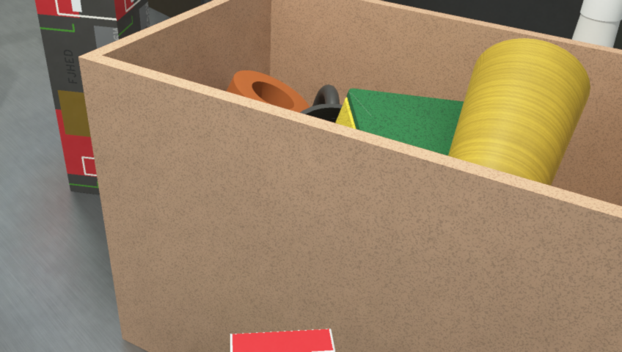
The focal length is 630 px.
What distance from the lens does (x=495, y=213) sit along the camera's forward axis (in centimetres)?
26.4

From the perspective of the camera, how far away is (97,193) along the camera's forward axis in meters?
0.610

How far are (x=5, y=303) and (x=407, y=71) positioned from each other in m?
0.356

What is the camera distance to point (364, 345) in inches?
13.40

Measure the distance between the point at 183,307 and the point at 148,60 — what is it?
0.519 feet

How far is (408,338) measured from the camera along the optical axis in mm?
322

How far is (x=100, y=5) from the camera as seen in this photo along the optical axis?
507 mm

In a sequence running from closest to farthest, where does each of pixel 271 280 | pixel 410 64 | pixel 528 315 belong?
pixel 528 315 < pixel 271 280 < pixel 410 64

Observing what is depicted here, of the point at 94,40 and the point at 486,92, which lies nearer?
the point at 486,92

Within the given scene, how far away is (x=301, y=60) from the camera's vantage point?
0.504 meters

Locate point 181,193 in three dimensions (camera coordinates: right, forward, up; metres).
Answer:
(-0.073, 0.354, -0.010)

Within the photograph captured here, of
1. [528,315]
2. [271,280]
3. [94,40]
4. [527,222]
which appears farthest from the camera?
[94,40]

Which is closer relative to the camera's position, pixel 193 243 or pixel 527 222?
pixel 527 222

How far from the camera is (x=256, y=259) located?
0.349m

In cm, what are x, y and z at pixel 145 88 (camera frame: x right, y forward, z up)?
(-8.7, 32.8, 4.6)

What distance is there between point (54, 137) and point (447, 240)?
549 mm

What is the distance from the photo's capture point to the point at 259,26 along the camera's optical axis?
48.6 cm

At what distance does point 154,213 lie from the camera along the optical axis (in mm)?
374

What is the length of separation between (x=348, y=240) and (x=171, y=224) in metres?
0.118

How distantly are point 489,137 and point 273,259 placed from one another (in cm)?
13.1

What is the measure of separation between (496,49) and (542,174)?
8.2 cm

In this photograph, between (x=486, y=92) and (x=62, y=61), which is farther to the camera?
(x=62, y=61)

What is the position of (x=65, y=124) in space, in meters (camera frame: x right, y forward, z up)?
(-0.225, 0.572, 0.047)
